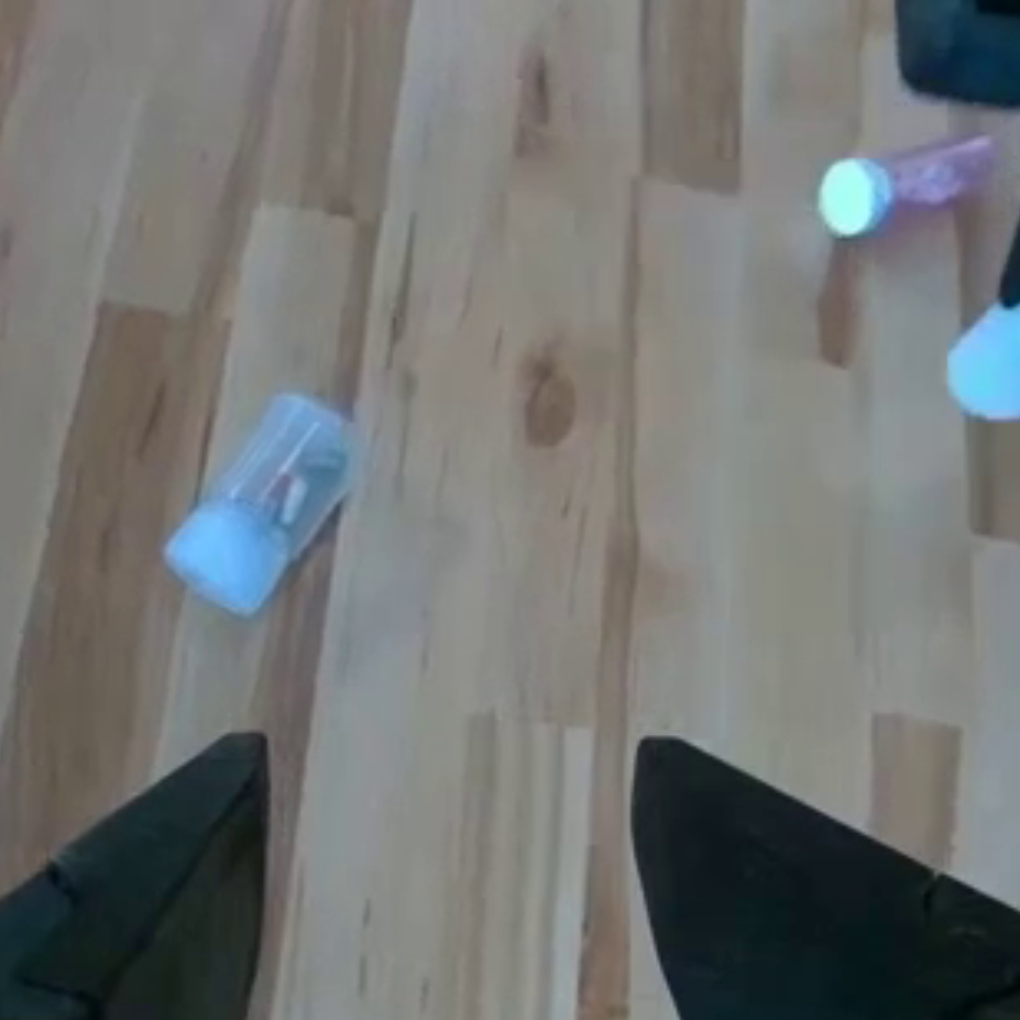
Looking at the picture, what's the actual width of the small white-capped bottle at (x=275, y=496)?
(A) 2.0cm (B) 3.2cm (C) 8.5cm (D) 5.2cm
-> B
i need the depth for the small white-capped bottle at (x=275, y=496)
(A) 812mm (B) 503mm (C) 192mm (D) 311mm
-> D
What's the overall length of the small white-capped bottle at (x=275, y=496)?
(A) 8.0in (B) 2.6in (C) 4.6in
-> B
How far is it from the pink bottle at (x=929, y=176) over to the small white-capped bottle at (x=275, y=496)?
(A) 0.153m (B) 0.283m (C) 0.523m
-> B
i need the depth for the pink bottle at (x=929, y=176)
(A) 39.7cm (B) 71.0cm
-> A
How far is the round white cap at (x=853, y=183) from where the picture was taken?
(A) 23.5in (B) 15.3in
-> B
